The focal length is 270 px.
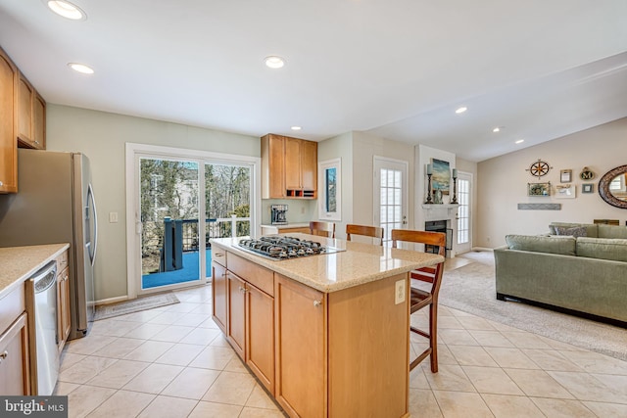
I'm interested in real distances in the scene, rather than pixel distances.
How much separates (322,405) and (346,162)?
3501 millimetres

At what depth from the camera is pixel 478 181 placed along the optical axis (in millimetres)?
7535

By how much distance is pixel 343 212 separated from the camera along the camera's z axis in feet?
14.2

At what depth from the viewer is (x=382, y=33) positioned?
1856 millimetres

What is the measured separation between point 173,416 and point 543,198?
812 centimetres

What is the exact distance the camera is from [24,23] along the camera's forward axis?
169cm

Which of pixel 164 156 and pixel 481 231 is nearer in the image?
pixel 164 156

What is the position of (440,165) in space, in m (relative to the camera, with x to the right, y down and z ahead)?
(2.72, -0.92, 5.81)

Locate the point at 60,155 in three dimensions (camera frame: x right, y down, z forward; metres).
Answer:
(-2.18, -0.46, 2.34)

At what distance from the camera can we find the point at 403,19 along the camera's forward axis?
5.64 ft

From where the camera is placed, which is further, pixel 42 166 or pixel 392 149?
pixel 392 149

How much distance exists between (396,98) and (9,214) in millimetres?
3690

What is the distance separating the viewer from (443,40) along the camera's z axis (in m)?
1.94

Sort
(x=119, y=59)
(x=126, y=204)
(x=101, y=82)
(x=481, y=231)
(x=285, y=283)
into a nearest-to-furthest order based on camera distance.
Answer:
(x=285, y=283)
(x=119, y=59)
(x=101, y=82)
(x=126, y=204)
(x=481, y=231)

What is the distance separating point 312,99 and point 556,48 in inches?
83.8

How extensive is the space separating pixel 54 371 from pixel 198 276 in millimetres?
2296

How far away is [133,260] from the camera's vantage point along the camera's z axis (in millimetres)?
3469

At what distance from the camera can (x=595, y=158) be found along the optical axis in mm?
5879

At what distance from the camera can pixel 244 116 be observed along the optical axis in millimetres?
3441

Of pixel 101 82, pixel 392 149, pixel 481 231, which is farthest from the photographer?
pixel 481 231

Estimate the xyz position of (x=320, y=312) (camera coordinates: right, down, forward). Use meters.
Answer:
(0.03, 0.46, 1.20)

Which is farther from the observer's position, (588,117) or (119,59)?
(588,117)

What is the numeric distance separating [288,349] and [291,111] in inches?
106
